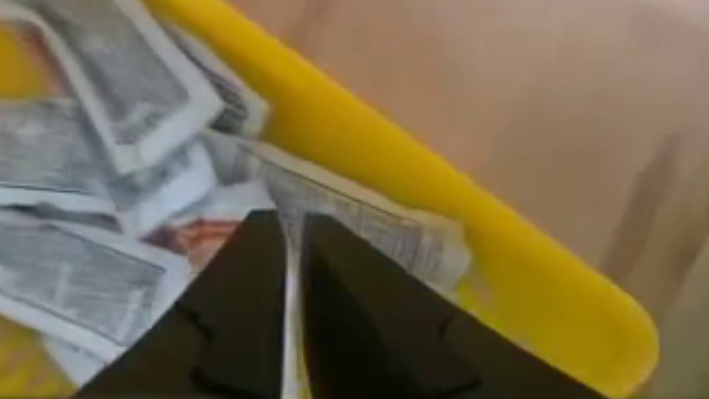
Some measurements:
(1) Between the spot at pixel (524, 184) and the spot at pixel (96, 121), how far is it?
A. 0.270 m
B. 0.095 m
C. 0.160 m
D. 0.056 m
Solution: B.
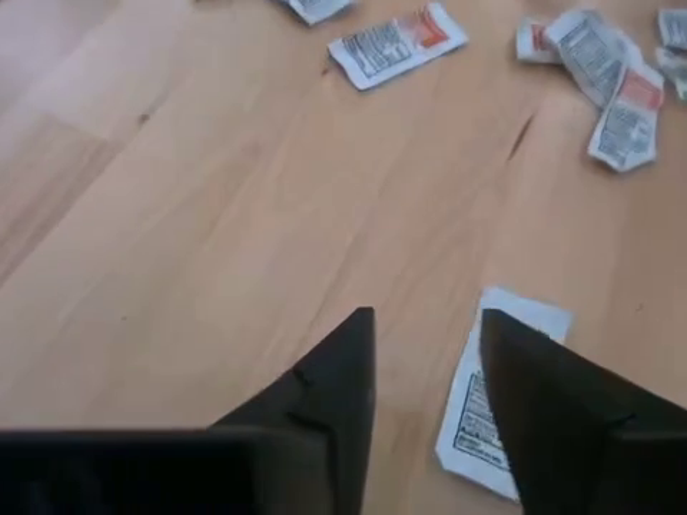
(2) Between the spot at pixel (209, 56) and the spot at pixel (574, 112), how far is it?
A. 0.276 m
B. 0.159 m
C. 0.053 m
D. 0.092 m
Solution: B.
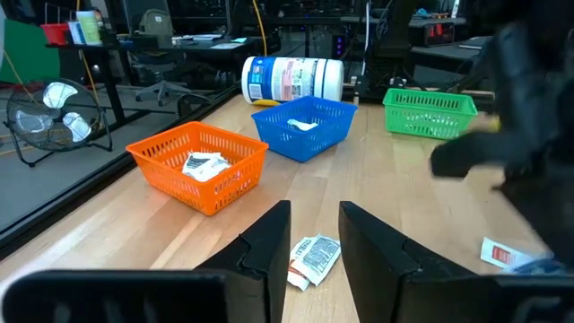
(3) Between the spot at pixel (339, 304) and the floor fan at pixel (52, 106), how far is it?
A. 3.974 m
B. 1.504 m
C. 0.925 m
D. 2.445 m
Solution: D.
